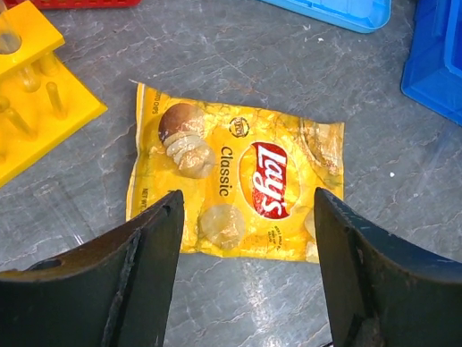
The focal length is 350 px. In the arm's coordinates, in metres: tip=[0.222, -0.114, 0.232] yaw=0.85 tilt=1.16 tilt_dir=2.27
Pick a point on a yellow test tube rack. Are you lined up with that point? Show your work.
Yellow test tube rack: pixel (13, 122)
Spot straight below the gripper: (180, 230)
Gap right in the picture ≈ -0.140 m
Gap up in the picture ≈ 0.074 m
Picture right, in the arm's axes = (cos(yaw), sin(yaw)) = (cos(0.85), sin(0.85)) = (0.660, 0.751)
Picture up, in the arm's axes = (-sin(yaw), cos(yaw)) = (-0.751, 0.660)
Move = gap right × picture right + gap up × picture up = -0.140 × (0.660, 0.751) + 0.074 × (-0.751, 0.660) = (-0.148, -0.056) m
Goal = tip + move = (0.222, -0.114) + (-0.148, -0.056) = (0.074, -0.170) m
Length of the move = √((-0.148)² + (-0.056)²) = 0.158 m
Lined up (within 0.02 m)? 0.158 ≥ 0.02, so no
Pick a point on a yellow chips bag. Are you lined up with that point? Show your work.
Yellow chips bag: pixel (248, 166)
Spot straight below the gripper: (180, 230)
Gap right in the picture ≈ 0.067 m
Gap up in the picture ≈ 0.065 m
Picture right, in the arm's axes = (cos(yaw), sin(yaw)) = (cos(0.85), sin(0.85)) = (0.660, 0.751)
Picture up, in the arm's axes = (-sin(yaw), cos(yaw)) = (-0.751, 0.660)
Move = gap right × picture right + gap up × picture up = 0.067 × (0.660, 0.751) + 0.065 × (-0.751, 0.660) = (-0.005, 0.093) m
Goal = tip + move = (0.222, -0.114) + (-0.005, 0.093) = (0.217, -0.021) m
Length of the move = √((-0.005)² + 0.093²) = 0.093 m
Lined up (within 0.02 m)? 0.093 ≥ 0.02, so no
